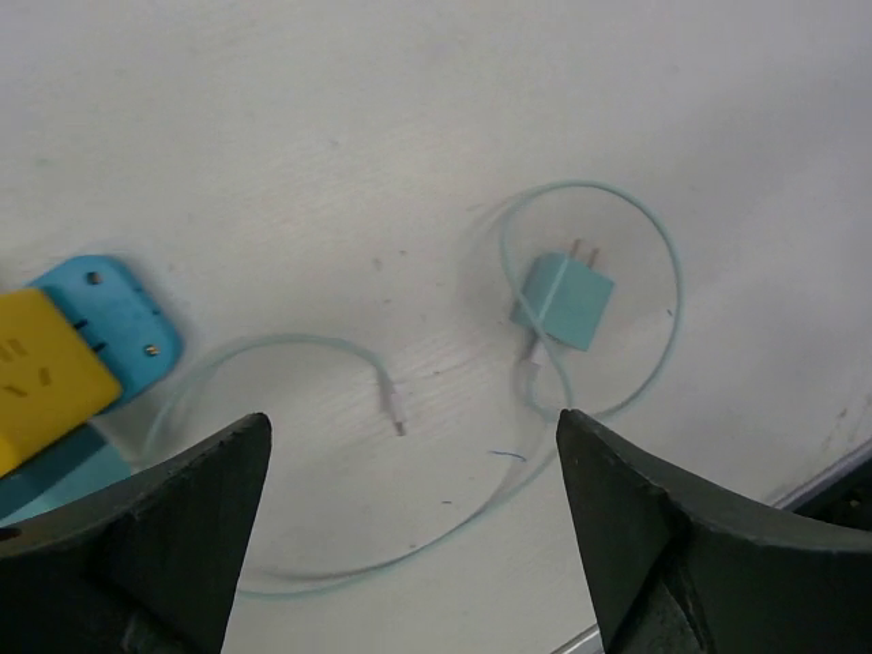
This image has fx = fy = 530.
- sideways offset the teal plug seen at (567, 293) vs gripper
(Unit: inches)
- right 2.9 in
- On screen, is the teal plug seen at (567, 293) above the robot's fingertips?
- yes
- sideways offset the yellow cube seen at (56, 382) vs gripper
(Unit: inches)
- left 5.8 in
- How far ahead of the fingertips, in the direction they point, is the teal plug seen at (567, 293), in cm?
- around 12.3 cm
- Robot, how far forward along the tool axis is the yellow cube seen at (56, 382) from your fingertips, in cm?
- around 4.5 cm
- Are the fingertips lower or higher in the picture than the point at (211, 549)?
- higher
